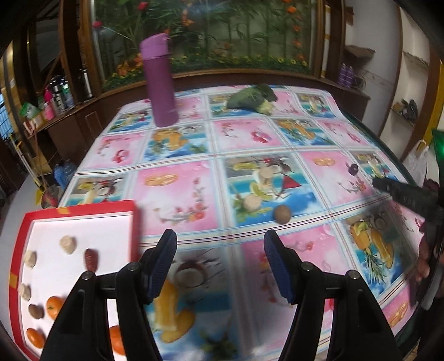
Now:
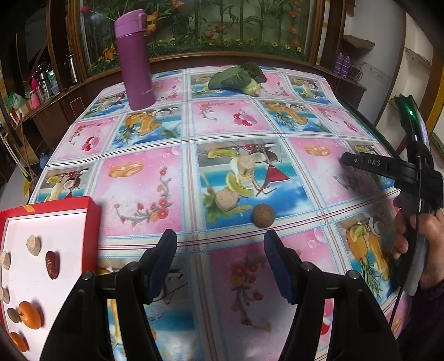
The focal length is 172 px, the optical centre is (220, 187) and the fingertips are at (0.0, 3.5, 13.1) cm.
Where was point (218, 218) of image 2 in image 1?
[246, 218]
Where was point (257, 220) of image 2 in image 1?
[277, 218]
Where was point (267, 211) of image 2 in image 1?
[285, 210]
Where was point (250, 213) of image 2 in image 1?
[272, 213]
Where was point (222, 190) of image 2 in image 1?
[248, 196]
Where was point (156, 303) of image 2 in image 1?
[197, 288]
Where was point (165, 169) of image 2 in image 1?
[198, 179]
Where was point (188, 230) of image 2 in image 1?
[222, 227]
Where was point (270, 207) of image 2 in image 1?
[287, 207]
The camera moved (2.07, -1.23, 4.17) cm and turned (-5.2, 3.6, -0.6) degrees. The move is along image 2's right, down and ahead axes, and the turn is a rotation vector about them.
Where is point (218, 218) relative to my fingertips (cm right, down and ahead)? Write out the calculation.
Match in image 1: (246, 218)
Lens distortion: small
Without the rotation = (246, 218) rotated by (5.2, -3.6, 0.6) degrees = (235, 202)
Disparity in x = 235 - 218 = 17 px
Pixels from centre = 235 - 220 = 15 px
Depth = (focal length * move right - pixels from centre * move ahead) / disparity = (172 * 2.07 - 15 * 4.17) / 17 = (356.04 - 62.55) / 17 = 293.49 / 17 = 17.3 cm
Right of the camera = (x - centre x) * depth / focal length = (218 - 220) * 17.3 / 172 = -0.2 cm
Down from the camera = (y - centre y) * depth / focal length = (218 - 187) * 17.3 / 172 = 3.1 cm
Offset = (right, down, depth) - fingertips = (-0.2, 3.1, 17.3) - (0.0, 3.5, 13.1) = (-0.2, -0.4, 4.2) cm
Would closing now pinch that exact spot? no
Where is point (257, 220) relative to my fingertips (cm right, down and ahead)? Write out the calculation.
Match in image 1: (277, 218)
Lens distortion: too large to triangulate
Estimated depth ≈ 15.6 cm
Right of the camera = (x - centre x) * depth / focal length = (257 - 220) * 15.6 / 172 = 3.4 cm
Down from the camera = (y - centre y) * depth / focal length = (220 - 187) * 15.6 / 172 = 3.0 cm
Offset = (right, down, depth) - fingertips = (3.4, 3.0, 15.6) - (0.0, 3.5, 13.1) = (3.4, -0.5, 2.5) cm
Would closing now pinch that exact spot? no
